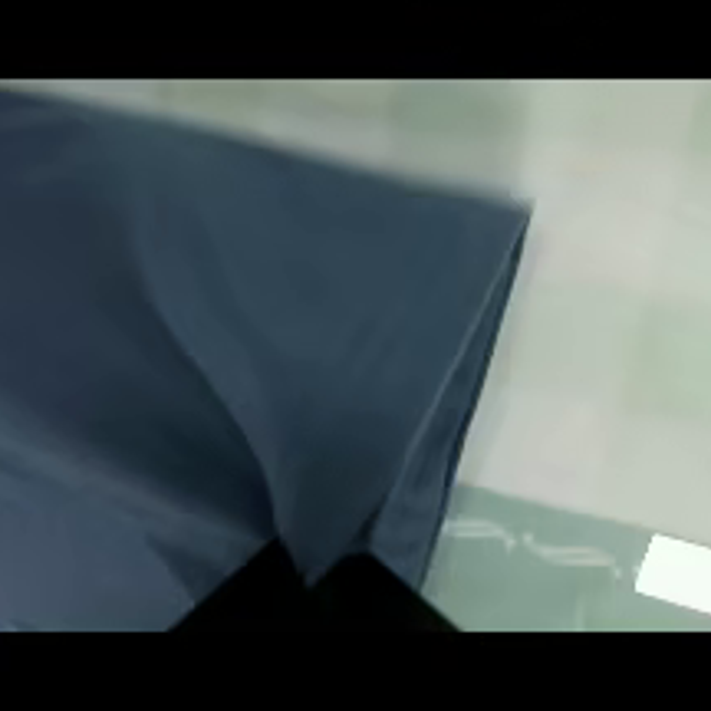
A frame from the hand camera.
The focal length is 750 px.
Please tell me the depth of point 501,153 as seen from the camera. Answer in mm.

223 millimetres.

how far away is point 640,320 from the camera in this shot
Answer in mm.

231 millimetres.

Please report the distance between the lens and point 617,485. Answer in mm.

256 millimetres.

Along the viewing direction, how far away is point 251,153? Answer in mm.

245 millimetres.

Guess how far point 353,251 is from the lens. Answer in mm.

243 millimetres.

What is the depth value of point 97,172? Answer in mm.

250 millimetres.

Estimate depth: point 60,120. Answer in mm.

251 millimetres.

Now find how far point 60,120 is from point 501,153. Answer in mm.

144 millimetres.

